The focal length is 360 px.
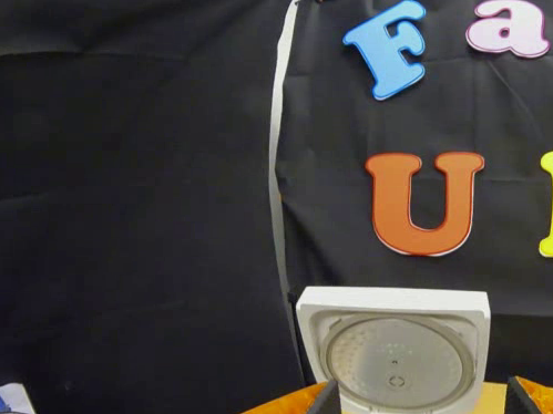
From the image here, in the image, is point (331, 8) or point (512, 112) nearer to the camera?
point (512, 112)

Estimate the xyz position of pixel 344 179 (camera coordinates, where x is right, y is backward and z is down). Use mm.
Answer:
(186, -969, -85)

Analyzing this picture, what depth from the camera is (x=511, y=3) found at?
0.655 meters

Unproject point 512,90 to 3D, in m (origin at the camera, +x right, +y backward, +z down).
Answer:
(0.539, -0.683, -0.349)

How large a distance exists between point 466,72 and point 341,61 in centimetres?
37.9

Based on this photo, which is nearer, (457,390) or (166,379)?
(457,390)

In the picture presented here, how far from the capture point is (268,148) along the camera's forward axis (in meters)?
1.057

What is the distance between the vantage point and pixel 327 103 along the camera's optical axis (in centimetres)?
100.8

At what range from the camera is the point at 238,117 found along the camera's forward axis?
0.989 m

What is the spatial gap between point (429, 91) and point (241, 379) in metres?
1.070

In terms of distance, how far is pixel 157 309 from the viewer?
85.1cm

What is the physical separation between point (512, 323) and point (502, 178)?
41.5cm

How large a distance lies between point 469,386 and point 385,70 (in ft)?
2.952

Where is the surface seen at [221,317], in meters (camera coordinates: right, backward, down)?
(-0.176, -0.950, 0.332)

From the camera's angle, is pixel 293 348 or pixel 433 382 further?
pixel 293 348

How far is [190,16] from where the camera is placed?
2.779 ft

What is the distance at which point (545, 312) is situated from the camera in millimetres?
611

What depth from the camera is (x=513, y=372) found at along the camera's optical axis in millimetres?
659

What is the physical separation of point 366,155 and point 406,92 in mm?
226

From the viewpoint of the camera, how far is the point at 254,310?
3.337 feet

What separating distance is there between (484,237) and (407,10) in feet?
2.553

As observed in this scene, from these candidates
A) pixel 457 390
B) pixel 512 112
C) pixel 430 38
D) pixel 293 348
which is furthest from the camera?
pixel 293 348

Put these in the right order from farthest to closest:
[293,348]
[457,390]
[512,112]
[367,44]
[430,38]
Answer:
[293,348] > [367,44] > [430,38] > [512,112] > [457,390]
